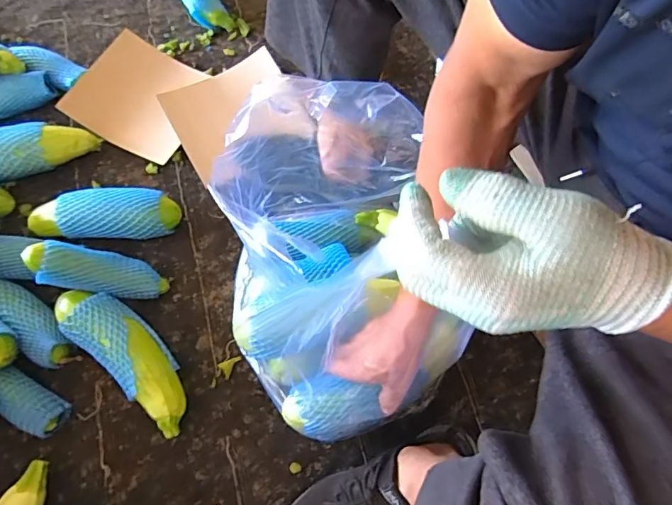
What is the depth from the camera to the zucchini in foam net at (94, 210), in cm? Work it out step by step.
Edges: (29, 213), (181, 213)
Real size across the line of sight ≈ 25.9 cm
Apparent size = 181 − 29 = 152 px
Focal length ≈ 470 px
Distance from the camera = focal length × real size / apparent size = 470 × 25.9 / 152 = 80.1 cm
